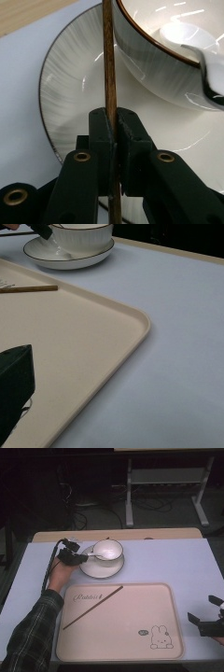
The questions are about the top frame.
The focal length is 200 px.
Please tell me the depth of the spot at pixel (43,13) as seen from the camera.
Roughly 22 cm
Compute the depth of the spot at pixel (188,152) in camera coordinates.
Roughly 14 cm
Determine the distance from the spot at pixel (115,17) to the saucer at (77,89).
Roughly 6 cm
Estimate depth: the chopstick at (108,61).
Roughly 11 cm
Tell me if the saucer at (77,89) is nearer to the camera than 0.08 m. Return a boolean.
False
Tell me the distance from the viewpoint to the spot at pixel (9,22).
Roughly 21 cm
